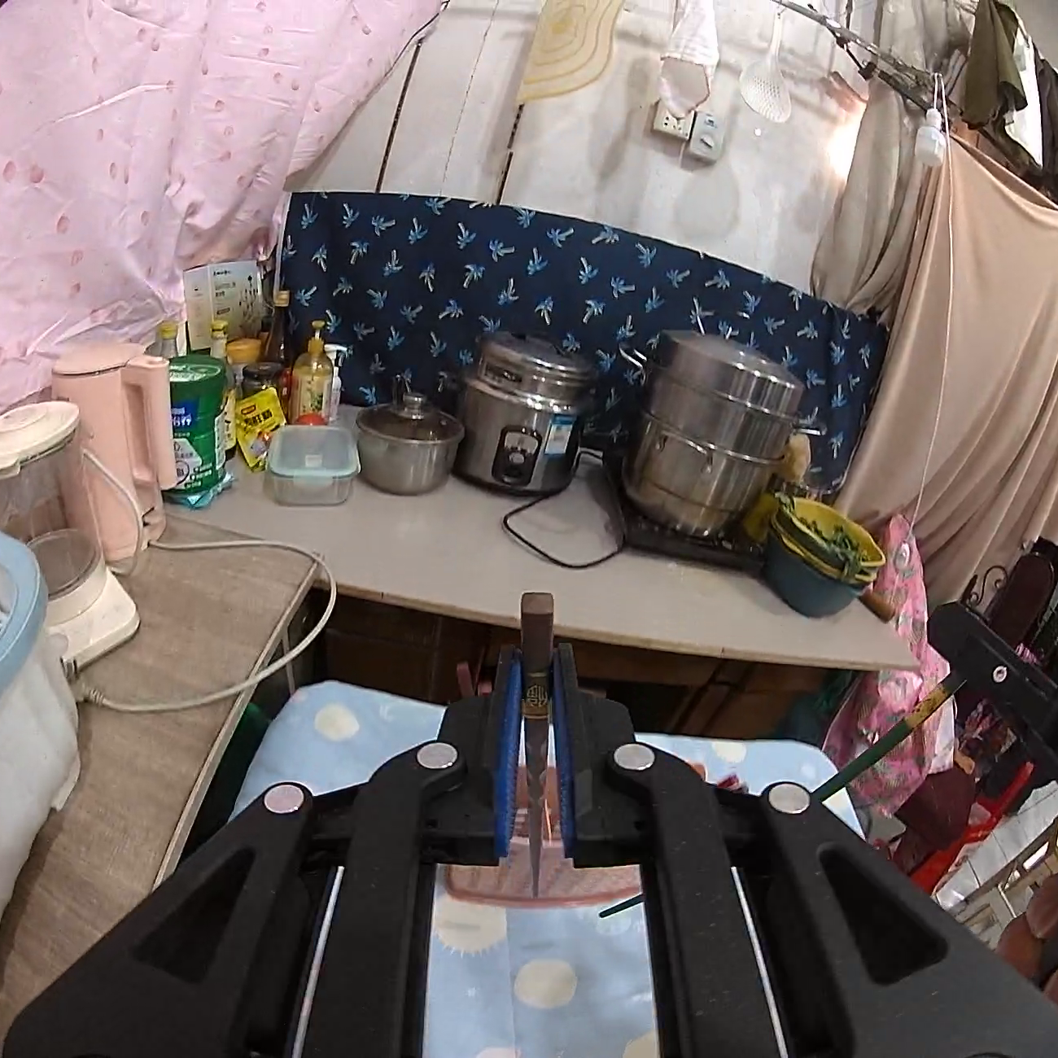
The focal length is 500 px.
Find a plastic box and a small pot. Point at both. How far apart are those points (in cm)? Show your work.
Plastic box: pixel (311, 461), depth: about 71.2 cm
Small pot: pixel (410, 442), depth: about 77.3 cm
Difference across the image: about 15.0 cm
Depth difference = 77.3 - 71.2 = 6.1 cm
Straight-line distance = sqrt(difference across the image^2 + depth difference^2) = sqrt(15.0^2 + 6.1^2) = 16.2 cm
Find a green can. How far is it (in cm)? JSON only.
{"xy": [198, 380], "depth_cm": 55.0}
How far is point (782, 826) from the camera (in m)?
0.06
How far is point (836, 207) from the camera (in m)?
0.93
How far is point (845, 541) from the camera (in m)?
0.72
